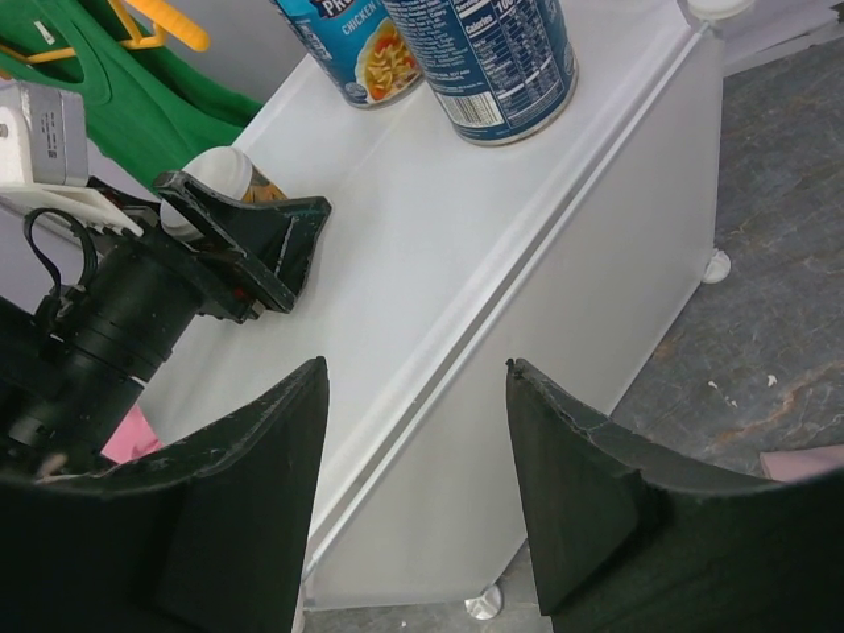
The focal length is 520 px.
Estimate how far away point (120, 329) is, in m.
0.25
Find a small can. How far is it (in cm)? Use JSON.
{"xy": [496, 58], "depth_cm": 26.0}
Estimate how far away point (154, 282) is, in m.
0.27
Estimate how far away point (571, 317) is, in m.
0.33
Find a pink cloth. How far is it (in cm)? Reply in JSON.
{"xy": [133, 441], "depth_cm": 32.8}
